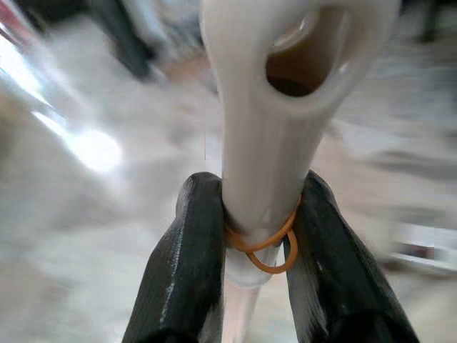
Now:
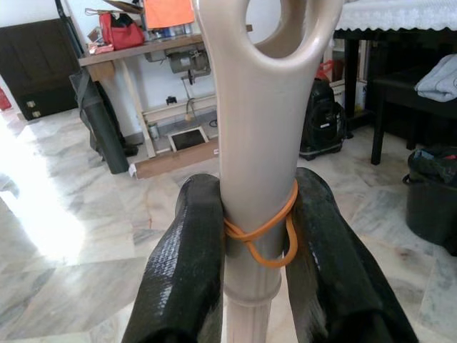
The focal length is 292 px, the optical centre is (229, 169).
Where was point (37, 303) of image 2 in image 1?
[93, 200]
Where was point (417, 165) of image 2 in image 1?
out of view
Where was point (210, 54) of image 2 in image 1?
on the gripper
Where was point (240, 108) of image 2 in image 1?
moved
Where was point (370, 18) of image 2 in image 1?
out of view
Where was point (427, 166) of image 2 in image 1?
out of view
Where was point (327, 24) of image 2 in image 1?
moved
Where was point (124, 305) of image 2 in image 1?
[169, 198]
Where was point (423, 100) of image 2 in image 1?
out of view
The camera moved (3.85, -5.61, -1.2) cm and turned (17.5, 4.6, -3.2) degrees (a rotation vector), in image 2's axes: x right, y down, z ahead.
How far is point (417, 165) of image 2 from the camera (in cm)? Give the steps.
Same point in image 1: out of view, so can't triangulate
Estimated depth ≈ 100.8 cm
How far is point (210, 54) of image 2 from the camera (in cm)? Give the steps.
Same point in image 1: it moves with the camera, so can't triangulate
Estimated depth ≈ 6.4 cm
